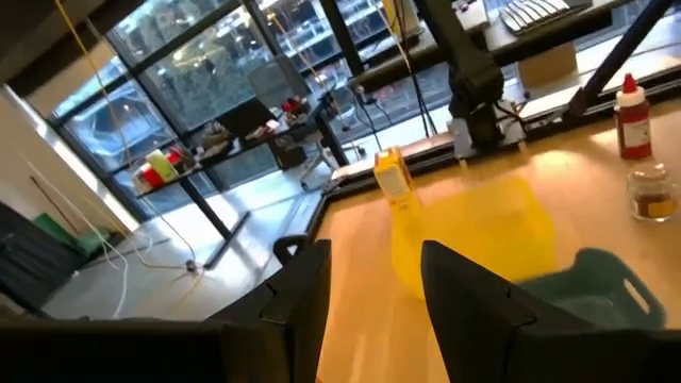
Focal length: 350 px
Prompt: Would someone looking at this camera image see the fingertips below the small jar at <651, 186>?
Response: yes

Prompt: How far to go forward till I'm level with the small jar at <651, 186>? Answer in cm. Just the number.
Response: 25.3

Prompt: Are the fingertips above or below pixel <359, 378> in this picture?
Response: above

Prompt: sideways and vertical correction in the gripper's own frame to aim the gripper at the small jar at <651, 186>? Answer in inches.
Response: right: 12.6; down: 2.4

